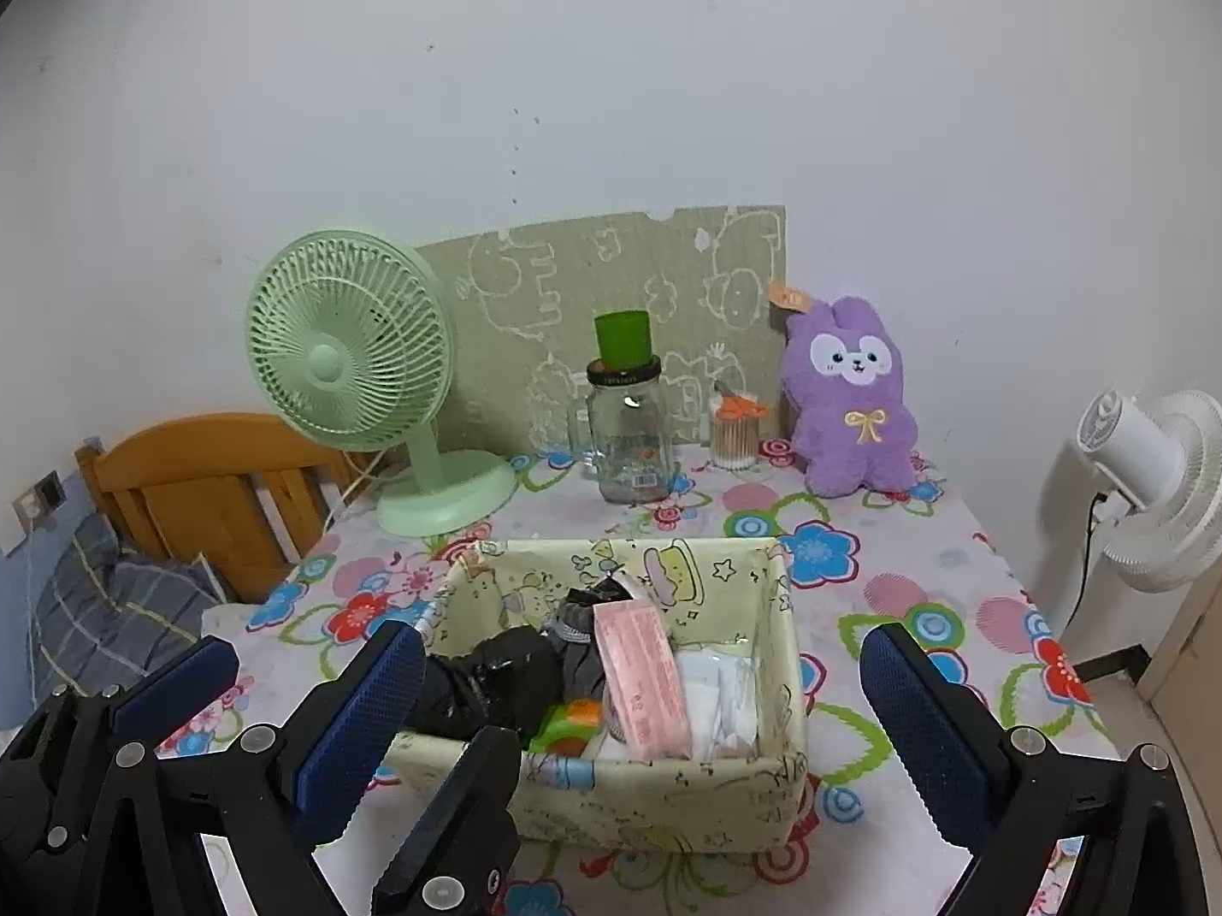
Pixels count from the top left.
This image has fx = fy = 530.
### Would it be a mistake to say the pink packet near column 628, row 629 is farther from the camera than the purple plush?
yes

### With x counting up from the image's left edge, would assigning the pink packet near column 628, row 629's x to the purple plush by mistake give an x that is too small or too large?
too small

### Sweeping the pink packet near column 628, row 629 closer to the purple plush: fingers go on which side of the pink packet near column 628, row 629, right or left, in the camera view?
left

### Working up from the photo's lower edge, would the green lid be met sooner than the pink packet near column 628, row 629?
no

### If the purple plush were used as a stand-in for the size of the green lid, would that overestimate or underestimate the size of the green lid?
overestimate

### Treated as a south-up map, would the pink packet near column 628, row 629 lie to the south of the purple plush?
no

